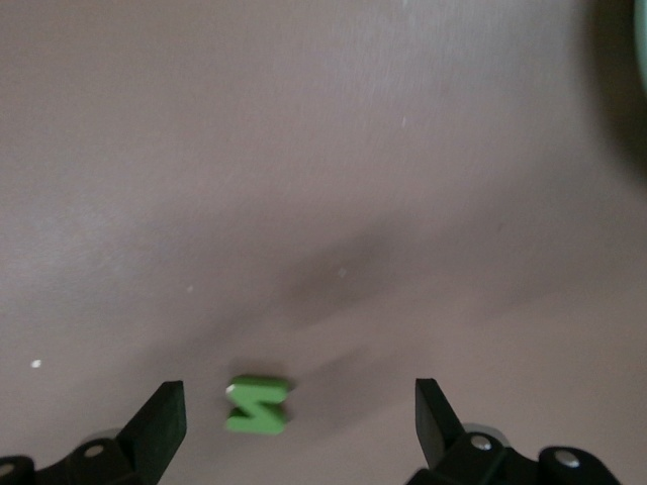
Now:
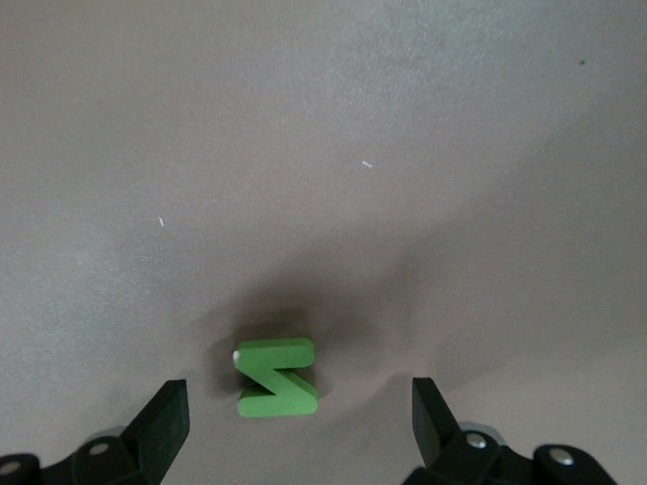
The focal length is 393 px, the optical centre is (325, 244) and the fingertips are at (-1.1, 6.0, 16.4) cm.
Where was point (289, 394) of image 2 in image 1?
[263, 420]
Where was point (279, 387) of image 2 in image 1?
[257, 415]
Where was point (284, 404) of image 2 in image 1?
[259, 426]
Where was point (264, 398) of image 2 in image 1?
[245, 419]
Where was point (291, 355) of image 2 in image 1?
[270, 394]
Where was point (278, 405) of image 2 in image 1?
[254, 426]
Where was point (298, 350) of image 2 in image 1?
[276, 390]
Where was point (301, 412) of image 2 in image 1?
[270, 433]
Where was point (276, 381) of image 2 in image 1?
[256, 410]
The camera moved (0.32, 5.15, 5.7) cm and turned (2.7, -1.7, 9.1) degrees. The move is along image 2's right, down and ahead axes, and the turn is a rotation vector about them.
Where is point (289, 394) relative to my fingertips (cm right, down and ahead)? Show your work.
In image 1: (263, 420)
Lens distortion: small
Corrected for the turn = (263, 420) rotated by (-2.7, 1.7, -9.1) degrees = (304, 449)
Parallax in y = 449 − 394 = 55 px
Pixels from centre = 449 − 244 = 205 px
Depth = (focal length × move down − pixels from centre × move ahead) / parallax = (393 × 5.15 − 205 × 5.7) / 55 = (2023.95 − 1168.5) / 55 = 855.45 / 55 = 15.6 cm
Right of the camera = (x − centre x) × depth / focal length = (289 − 325) × 15.6 / 393 = -1.4 cm
Down from the camera = (y − centre y) × depth / focal length = (394 − 244) × 15.6 / 393 = 6.0 cm
Offset = (right, down, depth) − fingertips = (-1.4, 6.0, 15.6) − (-1.1, 6.0, 16.4) = (-0.3, 0.0, -0.8) cm
Would the fingertips close on that exact spot? yes
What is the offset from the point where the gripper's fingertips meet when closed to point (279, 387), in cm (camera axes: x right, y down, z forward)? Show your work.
In image 1: (257, 415)
Lens distortion: small
Corrected for the turn = (257, 415) rotated by (-2.7, 1.7, -9.1) degrees = (297, 445)
Parallax in y = 445 − 387 = 58 px
Pixels from centre = 445 − 244 = 201 px
Depth = (focal length × move down − pixels from centre × move ahead) / parallax = (393 × 5.15 − 201 × 5.7) / 58 = (2023.95 − 1145.7) / 58 = 878.25 / 58 = 15.1 cm
Right of the camera = (x − centre x) × depth / focal length = (279 − 325) × 15.1 / 393 = -1.8 cm
Down from the camera = (y − centre y) × depth / focal length = (387 − 244) × 15.1 / 393 = 5.5 cm
Offset = (right, down, depth) − fingertips = (-1.8, 5.5, 15.1) − (-1.1, 6.0, 16.4) = (-0.7, -0.5, -1.3) cm
Would the fingertips close on that exact spot? yes
